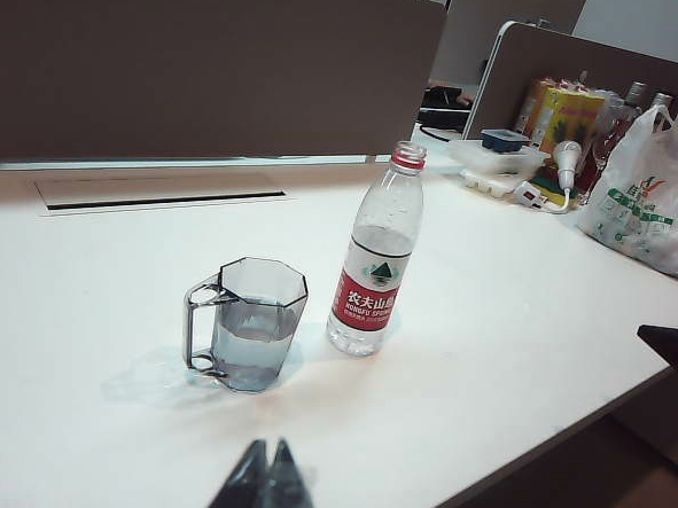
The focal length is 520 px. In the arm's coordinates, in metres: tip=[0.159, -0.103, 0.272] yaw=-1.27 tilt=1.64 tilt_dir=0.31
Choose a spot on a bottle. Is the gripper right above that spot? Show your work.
Bottle: pixel (391, 210)
Spot straight below the gripper: below the image
Error right in the image ≈ 0.088 m
Error up in the image ≈ 0.399 m
Image right, in the arm's axes = (cos(yaw), sin(yaw)) = (cos(-1.27), sin(-1.27)) = (0.296, -0.955)
Image up, in the arm's axes = (-sin(yaw), cos(yaw)) = (0.955, 0.296)
Move = error right × image right + error up × image up = 0.088 × (0.296, -0.955) + 0.399 × (0.955, 0.296) = (0.407, 0.034) m
Target = tip + move = (0.159, -0.103) + (0.407, 0.034) = (0.566, -0.069) m
Distance to move = √(0.407² + 0.034²) = 0.408 m
Lined up (within 0.02 m)? 0.408 ≥ 0.02, so no
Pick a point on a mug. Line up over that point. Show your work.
Mug: pixel (260, 296)
Spot straight below the gripper: below the image
Error right in the image ≈ -0.022 m
Error up in the image ≈ 0.351 m
Image right, in the arm's axes = (cos(yaw), sin(yaw)) = (cos(-1.27), sin(-1.27)) = (0.296, -0.955)
Image up, in the arm's axes = (-sin(yaw), cos(yaw)) = (0.955, 0.296)
Move = error right × image right + error up × image up = -0.022 × (0.296, -0.955) + 0.351 × (0.955, 0.296) = (0.329, 0.125) m
Target = tip + move = (0.159, -0.103) + (0.329, 0.125) = (0.488, 0.022) m
Distance to move = √(0.329² + 0.125²) = 0.352 m
Lined up before moving (within 0.02 m)? 0.352 ≥ 0.02, so no
